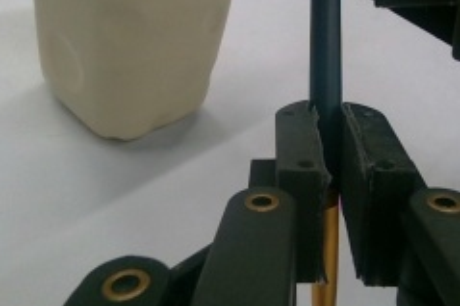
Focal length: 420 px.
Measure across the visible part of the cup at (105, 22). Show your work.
Physical span ≈ 9.7 cm
Edges: (37, 22), (224, 22)
Span in the image = 224 - 37 = 187 px
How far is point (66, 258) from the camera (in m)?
0.188
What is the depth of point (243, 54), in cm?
35.5
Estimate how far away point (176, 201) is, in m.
0.228
